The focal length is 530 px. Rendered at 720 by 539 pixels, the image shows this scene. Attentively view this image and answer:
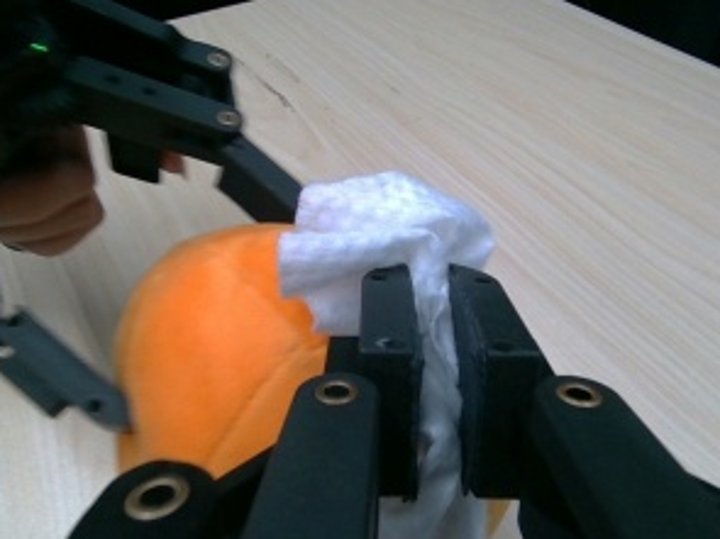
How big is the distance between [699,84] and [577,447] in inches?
18.81

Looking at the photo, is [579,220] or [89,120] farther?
[579,220]

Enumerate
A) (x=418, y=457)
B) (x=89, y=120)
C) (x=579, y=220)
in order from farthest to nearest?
(x=579, y=220) > (x=89, y=120) > (x=418, y=457)

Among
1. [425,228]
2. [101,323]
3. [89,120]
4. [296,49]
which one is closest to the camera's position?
[425,228]

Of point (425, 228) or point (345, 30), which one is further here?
point (345, 30)

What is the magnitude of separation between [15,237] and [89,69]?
69 millimetres

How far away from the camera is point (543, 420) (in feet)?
0.21

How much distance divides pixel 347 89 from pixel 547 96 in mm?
157

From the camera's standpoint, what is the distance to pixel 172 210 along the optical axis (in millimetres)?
323

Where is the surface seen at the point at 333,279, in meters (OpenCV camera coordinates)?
(-0.005, 0.002, 0.099)

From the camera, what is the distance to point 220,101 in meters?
0.18

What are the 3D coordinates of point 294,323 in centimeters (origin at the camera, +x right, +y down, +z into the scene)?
(-1.2, 1.0, 10.0)

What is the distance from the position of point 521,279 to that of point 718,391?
102 mm

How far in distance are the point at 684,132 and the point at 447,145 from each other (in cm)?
17.5

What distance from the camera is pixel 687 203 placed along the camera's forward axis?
32.2 cm

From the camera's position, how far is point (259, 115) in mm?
394

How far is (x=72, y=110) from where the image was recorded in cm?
15.5

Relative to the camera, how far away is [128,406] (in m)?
0.12

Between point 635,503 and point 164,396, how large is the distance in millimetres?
80

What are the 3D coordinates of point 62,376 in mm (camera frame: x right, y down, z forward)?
(-70, 25, 126)

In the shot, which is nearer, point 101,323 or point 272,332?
point 272,332

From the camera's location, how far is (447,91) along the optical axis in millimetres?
417

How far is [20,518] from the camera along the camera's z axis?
20.2 cm
